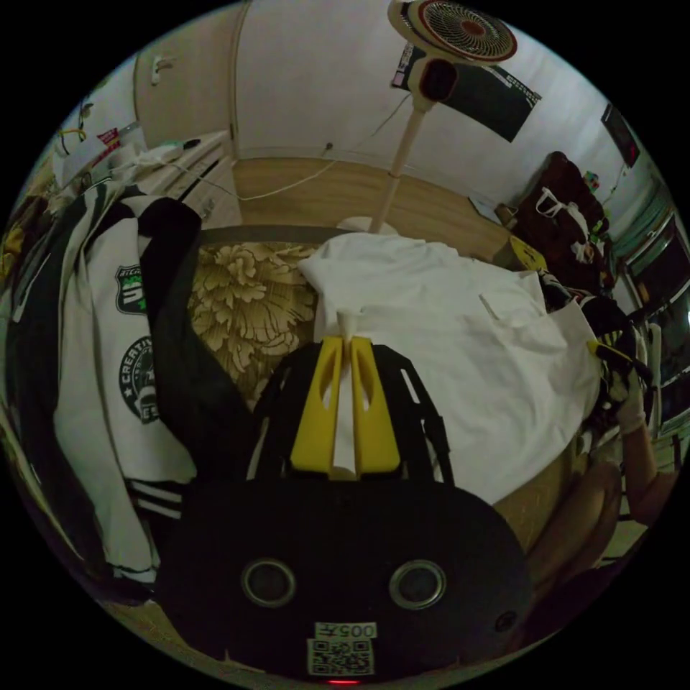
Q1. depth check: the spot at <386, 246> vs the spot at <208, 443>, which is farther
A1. spot at <386, 246>

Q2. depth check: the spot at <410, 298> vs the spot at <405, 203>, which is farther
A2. spot at <405, 203>

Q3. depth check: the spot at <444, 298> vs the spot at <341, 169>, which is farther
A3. spot at <341, 169>

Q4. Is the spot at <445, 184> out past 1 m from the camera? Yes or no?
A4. yes

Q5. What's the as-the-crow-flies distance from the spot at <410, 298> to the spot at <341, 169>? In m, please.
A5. 1.777

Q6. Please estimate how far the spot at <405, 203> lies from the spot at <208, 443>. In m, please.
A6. 1.729

